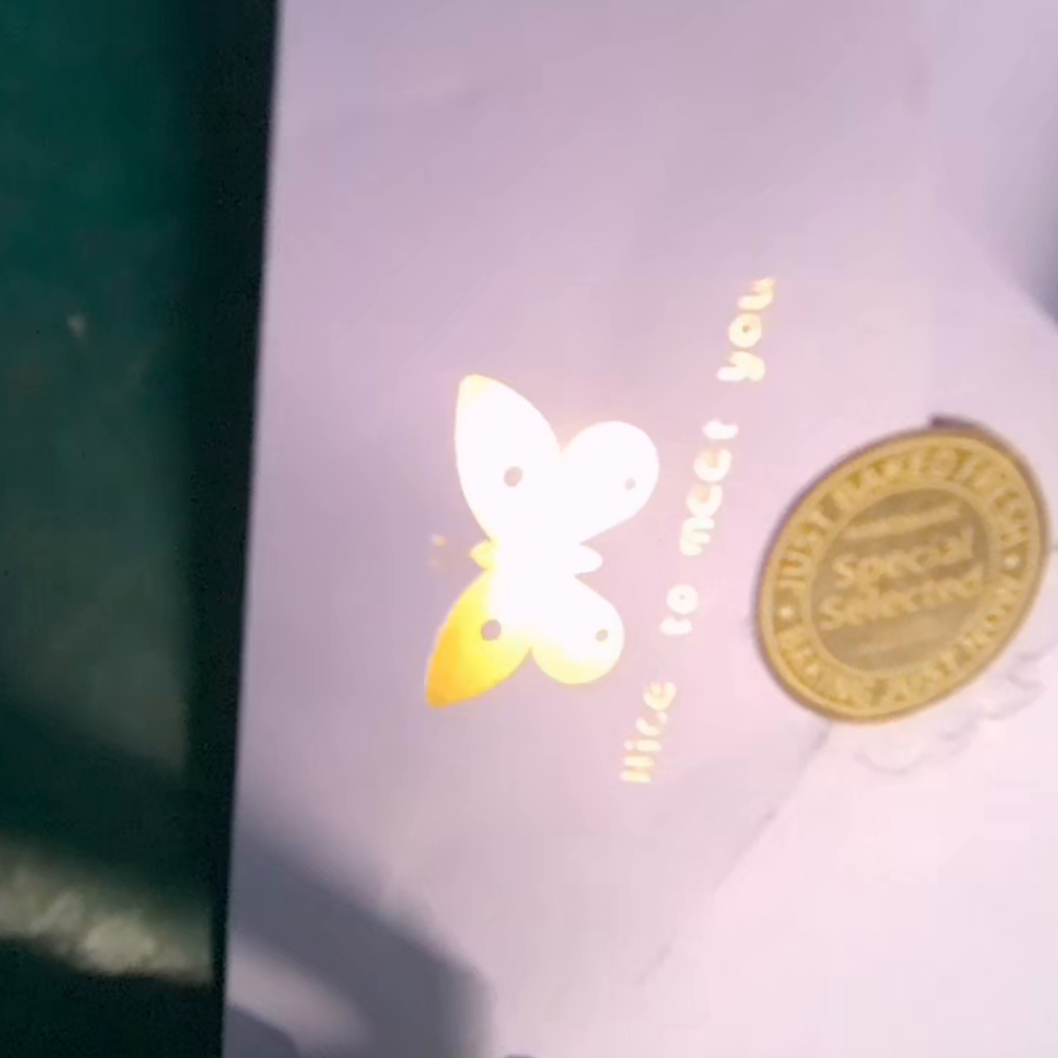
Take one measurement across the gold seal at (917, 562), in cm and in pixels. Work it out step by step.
Physical span ≈ 2.8 cm
Edge pixels: (768, 662), (1035, 484)
Span in pixels = sqrt((1035 - 768)^2 + (662 - 484)^2) = 321 px
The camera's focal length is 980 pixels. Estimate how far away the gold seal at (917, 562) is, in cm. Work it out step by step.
Distance = focal length * physical span / span in pixels = 980 * 2.8 / 321 = 8.5 cm
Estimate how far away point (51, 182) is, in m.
0.066
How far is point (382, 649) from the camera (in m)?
0.083
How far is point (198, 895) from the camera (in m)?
0.086
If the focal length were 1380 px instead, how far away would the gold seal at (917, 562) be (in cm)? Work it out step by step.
Distance = focal length * physical span / span in pixels = 1380 * 2.8 / 321 = 12.0 cm
